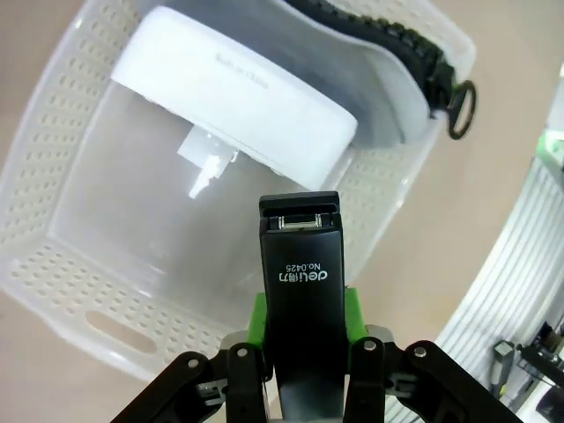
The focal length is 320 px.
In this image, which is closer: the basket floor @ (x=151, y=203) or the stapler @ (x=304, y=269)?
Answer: the stapler
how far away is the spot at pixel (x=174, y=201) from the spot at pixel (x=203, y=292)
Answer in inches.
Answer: 3.0 inches
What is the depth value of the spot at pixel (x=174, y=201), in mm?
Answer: 226 millimetres
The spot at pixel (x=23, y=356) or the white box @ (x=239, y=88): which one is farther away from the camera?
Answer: the spot at pixel (x=23, y=356)
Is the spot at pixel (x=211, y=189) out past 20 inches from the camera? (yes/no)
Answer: no
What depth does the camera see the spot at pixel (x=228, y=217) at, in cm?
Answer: 23.5 centimetres
